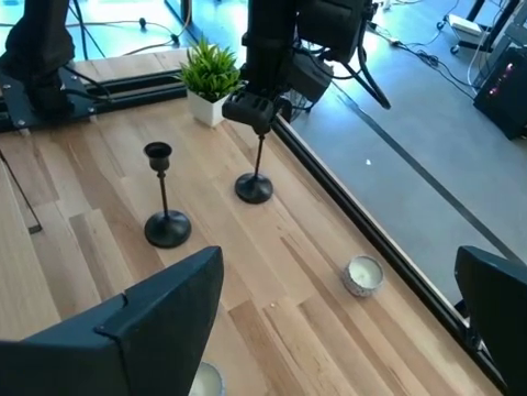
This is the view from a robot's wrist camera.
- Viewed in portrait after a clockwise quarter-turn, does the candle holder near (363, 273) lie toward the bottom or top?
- Bottom.
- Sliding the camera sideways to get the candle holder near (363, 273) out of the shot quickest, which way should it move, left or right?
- Left.
